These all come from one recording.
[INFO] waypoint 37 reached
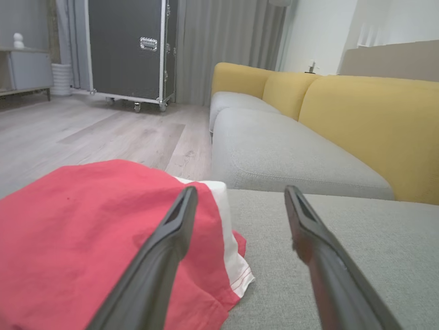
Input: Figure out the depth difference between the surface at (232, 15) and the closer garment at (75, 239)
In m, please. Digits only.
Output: 2.97
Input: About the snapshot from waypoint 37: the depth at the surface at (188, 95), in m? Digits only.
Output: 3.48
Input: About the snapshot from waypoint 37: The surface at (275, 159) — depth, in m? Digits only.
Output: 0.67
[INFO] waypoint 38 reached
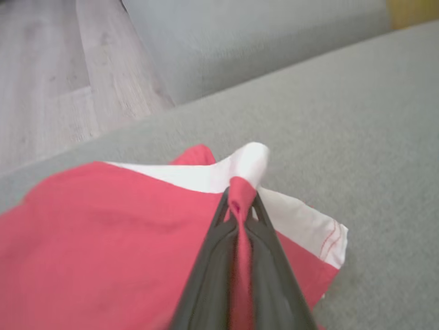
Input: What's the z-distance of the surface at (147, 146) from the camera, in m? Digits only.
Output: 0.25
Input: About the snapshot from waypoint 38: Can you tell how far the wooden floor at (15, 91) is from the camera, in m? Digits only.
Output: 0.99
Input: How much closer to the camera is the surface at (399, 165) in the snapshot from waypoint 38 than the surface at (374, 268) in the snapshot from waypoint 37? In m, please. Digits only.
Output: 0.06
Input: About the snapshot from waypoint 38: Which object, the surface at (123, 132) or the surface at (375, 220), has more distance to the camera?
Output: surface at (123, 132)
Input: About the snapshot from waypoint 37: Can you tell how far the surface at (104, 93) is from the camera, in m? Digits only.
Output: 2.39
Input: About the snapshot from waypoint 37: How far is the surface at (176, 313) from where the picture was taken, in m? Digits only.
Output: 0.15
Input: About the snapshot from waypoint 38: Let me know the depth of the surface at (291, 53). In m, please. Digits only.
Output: 0.48
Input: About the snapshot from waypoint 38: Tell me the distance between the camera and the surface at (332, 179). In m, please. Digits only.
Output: 0.19
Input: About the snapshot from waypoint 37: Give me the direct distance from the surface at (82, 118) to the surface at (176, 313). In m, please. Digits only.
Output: 2.26
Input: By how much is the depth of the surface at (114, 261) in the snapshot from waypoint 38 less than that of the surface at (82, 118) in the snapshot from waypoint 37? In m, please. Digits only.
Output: 1.87
